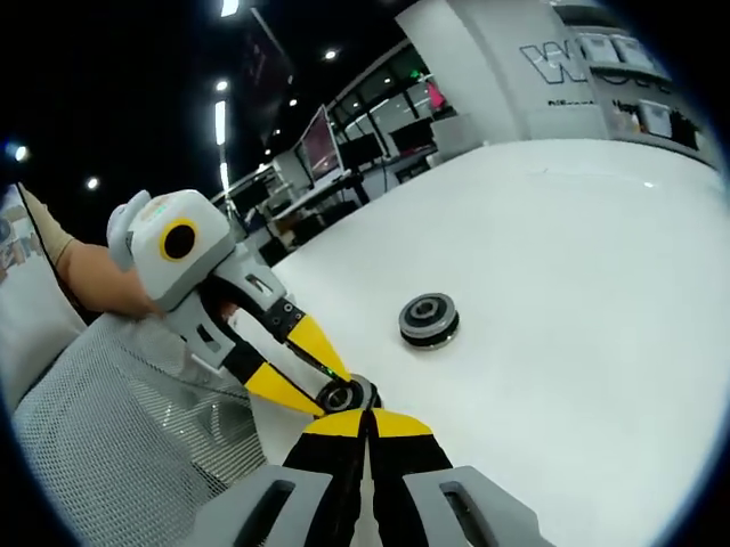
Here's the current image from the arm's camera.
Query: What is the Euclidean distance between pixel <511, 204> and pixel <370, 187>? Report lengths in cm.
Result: 196.7 centimeters
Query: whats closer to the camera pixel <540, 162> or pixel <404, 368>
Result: pixel <404, 368>
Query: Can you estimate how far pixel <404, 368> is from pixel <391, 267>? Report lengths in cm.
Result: 14.9 centimeters
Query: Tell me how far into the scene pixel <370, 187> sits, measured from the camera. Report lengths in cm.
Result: 206.6 centimeters
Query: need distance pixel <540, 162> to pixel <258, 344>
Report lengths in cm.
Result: 65.4 centimeters
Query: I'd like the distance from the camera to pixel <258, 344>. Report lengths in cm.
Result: 27.1 centimeters
